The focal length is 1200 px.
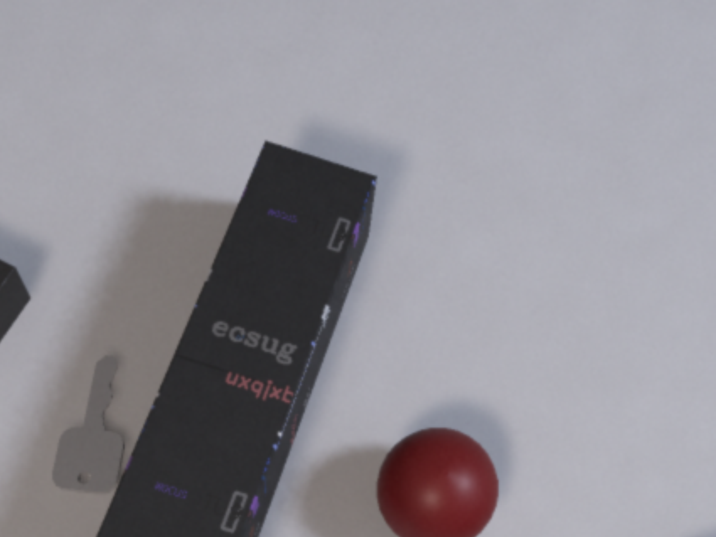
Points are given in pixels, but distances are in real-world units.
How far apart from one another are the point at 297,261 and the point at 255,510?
8.0 centimetres

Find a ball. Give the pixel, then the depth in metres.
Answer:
(437, 489), 0.369 metres

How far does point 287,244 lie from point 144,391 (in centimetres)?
7.6

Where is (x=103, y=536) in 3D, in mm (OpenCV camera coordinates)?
(-72, 77, 349)

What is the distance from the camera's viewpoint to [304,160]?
1.326 ft

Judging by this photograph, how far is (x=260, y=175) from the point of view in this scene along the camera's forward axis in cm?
40.1

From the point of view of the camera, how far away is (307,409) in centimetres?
41.8

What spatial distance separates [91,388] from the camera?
41.4 cm

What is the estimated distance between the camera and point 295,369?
1.224 ft

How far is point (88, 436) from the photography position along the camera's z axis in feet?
1.335

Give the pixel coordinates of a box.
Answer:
(219, 430)

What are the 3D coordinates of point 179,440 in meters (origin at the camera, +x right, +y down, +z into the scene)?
(-0.053, 0.051, 0.362)

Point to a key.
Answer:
(91,441)

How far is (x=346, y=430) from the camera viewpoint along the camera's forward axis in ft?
1.364

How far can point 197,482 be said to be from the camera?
0.357 m
